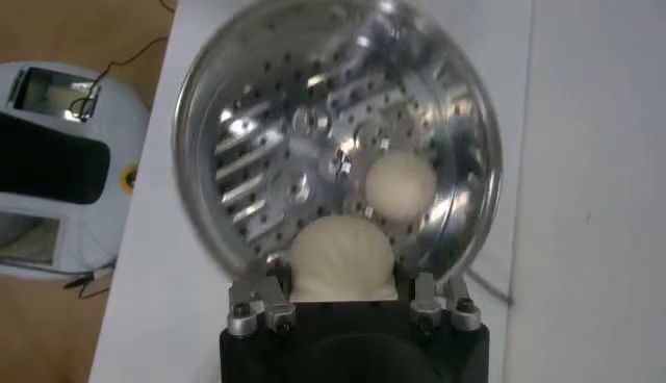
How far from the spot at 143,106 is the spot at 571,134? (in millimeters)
1037 millimeters
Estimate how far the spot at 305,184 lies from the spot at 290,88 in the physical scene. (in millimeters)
104 millimeters
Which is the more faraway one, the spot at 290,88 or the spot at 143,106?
The spot at 143,106
